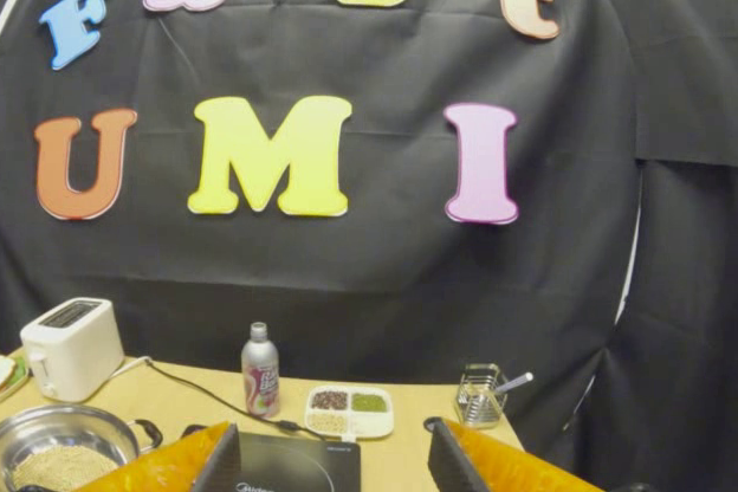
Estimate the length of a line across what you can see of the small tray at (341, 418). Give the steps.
Physical size ≈ 16.2 cm
Opposite edges: (304, 412), (393, 412)
Apparent size = 393 - 304 = 89 px
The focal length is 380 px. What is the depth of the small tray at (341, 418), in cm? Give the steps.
Depth = focal length · physical size / apparent size = 380 · 16.2 / 89 = 69.2 cm
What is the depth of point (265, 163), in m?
0.767
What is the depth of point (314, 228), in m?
0.794
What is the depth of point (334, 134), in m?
0.752
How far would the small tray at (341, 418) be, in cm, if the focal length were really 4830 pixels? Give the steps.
Depth = focal length · physical size / apparent size = 4830 · 16.2 / 89 = 879.2 cm
